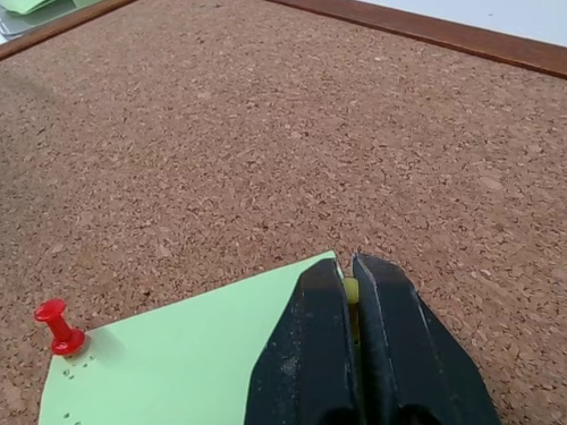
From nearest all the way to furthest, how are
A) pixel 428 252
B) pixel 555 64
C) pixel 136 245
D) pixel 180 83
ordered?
1. pixel 428 252
2. pixel 136 245
3. pixel 555 64
4. pixel 180 83

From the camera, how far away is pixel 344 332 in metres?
0.070

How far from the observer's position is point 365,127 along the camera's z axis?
152 millimetres

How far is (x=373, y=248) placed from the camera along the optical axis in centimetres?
11.5

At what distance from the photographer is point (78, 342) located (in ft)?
0.353

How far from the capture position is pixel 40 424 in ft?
0.323

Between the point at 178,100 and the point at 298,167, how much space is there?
2.90 inches

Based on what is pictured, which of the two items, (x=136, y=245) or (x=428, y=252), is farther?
(x=136, y=245)

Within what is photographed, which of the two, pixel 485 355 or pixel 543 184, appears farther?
pixel 543 184

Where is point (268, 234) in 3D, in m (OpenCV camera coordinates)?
(-0.004, 0.006, 0.126)

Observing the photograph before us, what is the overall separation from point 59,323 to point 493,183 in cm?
11.8

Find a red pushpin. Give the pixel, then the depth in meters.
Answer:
(54,324), 0.103 meters

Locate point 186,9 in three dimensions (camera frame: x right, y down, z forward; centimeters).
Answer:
(-5.7, -11.9, 26.6)

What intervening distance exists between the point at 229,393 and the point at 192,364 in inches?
0.48

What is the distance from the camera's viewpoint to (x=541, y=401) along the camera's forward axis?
8.1 centimetres

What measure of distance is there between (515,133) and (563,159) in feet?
0.056

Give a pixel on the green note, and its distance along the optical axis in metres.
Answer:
[206, 393], 0.095 metres

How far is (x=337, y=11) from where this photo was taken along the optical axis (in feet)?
0.729

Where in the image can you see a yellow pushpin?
(352, 290)

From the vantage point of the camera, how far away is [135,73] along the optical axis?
0.215 metres
